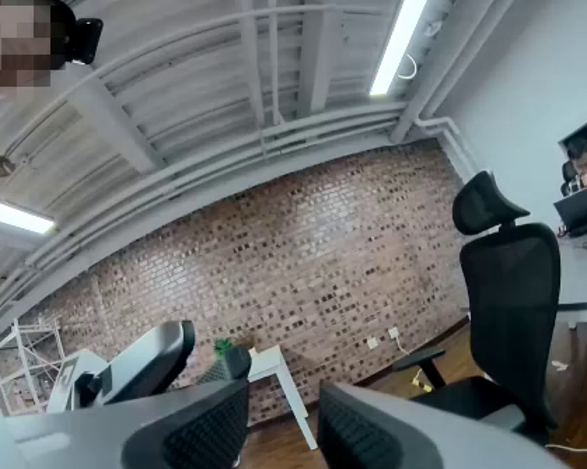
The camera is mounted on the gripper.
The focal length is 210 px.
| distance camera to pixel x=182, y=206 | 2.77 meters. |
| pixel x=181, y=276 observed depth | 2.53 meters. |
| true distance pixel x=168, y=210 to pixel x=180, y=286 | 1.08 meters. |
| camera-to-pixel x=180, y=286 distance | 2.48 meters. |
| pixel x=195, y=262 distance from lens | 2.59 meters. |
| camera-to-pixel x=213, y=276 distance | 2.54 meters. |
